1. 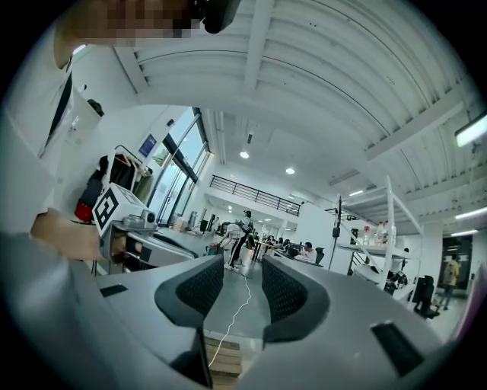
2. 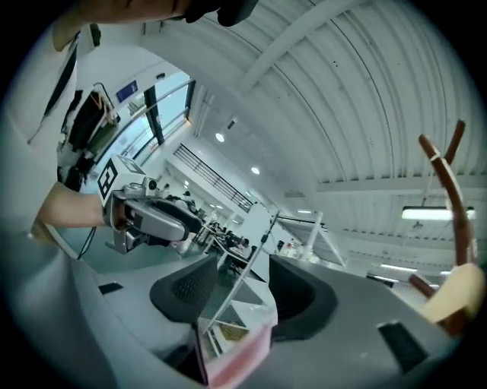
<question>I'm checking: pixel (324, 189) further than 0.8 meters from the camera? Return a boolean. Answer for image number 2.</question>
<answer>True</answer>
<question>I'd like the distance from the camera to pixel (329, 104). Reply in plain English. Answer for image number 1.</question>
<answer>Roughly 1.037 meters.</answer>
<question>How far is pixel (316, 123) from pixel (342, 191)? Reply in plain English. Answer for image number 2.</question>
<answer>Best guess: 1.154 meters.</answer>
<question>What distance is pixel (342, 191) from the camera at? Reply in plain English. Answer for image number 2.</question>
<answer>1.522 meters or so.</answer>
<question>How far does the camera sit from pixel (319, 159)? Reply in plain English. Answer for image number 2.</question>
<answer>The depth is 1.581 meters.</answer>
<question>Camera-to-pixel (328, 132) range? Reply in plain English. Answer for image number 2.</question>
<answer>It's roughly 1.157 meters from the lens.</answer>
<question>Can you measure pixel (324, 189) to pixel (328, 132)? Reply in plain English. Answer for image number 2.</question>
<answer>My estimate is 1.049 meters.</answer>
